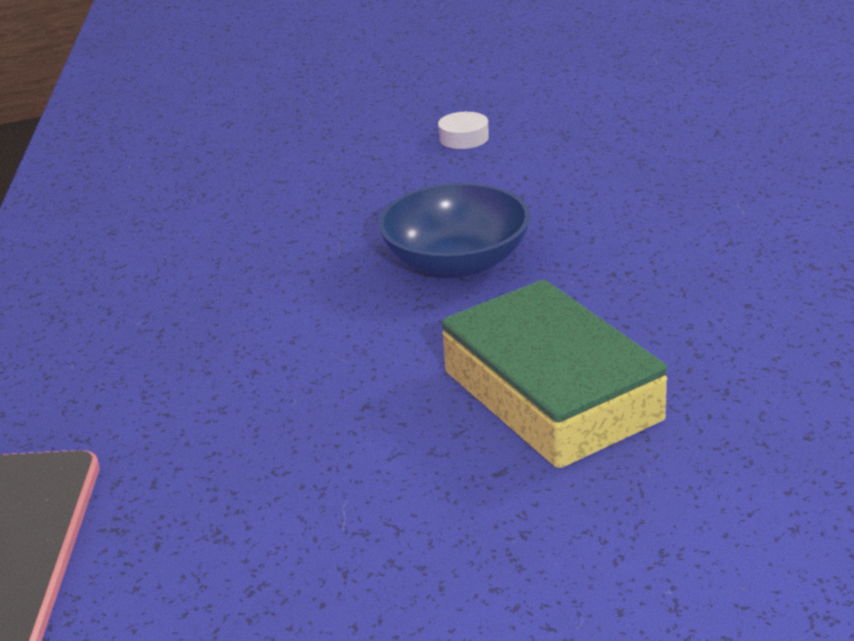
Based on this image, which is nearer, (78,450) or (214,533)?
(214,533)

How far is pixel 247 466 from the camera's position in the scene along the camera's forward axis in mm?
633

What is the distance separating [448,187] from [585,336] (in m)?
0.196

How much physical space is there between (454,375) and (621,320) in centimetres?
10.5

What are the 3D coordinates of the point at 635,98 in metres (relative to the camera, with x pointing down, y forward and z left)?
(-0.165, 0.966, -0.155)

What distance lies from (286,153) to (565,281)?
268 mm

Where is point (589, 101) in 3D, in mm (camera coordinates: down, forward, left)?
(-162, 966, -120)

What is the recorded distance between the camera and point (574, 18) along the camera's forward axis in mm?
1115

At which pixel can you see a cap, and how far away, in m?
(463, 130), 0.910 m

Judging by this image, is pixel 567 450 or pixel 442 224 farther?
pixel 442 224

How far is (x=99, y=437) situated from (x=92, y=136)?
0.382m

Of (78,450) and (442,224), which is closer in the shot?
(78,450)

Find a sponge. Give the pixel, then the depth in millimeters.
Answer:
[554, 371], 623 millimeters

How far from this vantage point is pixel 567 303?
2.208 ft

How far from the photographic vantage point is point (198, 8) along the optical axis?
120.6 cm

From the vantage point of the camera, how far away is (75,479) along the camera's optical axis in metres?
0.620

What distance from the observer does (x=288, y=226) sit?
2.741 feet

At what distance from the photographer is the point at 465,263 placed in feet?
2.424

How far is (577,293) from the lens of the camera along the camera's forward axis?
2.440ft
